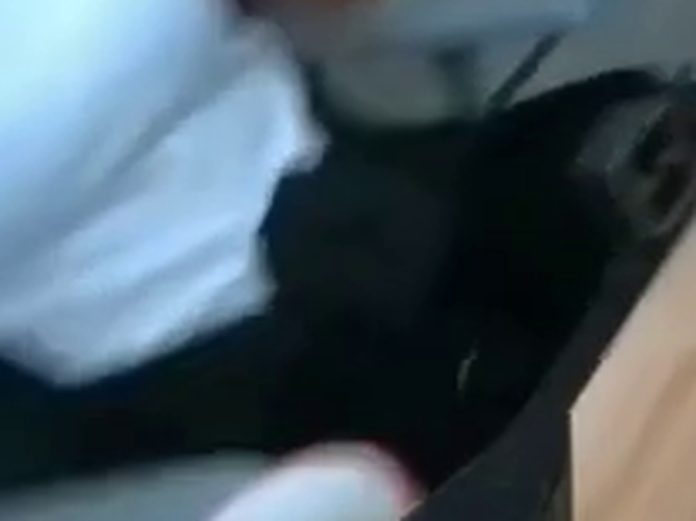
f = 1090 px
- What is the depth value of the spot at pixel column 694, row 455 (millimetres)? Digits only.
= 376
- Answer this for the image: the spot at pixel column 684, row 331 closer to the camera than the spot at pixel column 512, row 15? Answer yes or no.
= yes
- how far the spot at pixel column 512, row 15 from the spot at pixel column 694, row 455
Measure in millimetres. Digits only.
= 515
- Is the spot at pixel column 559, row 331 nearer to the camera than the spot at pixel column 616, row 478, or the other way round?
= spot at pixel column 616, row 478
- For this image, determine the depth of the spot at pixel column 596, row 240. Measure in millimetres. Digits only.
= 491
